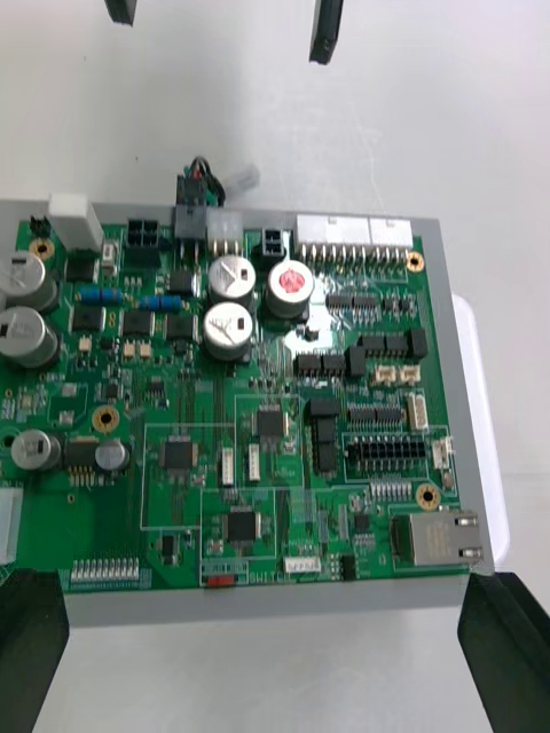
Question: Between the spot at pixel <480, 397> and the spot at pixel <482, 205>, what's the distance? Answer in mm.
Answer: 275

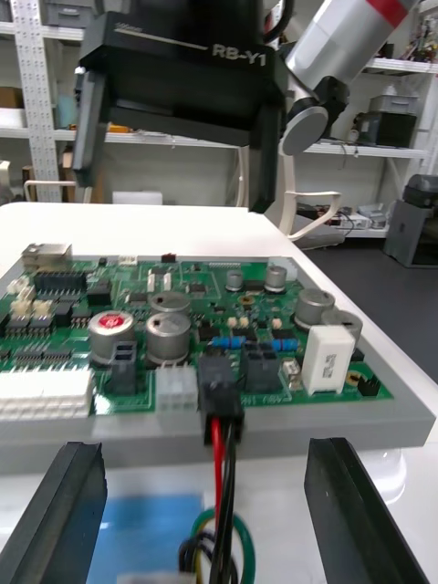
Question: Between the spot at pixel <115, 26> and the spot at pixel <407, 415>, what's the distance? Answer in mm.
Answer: 220

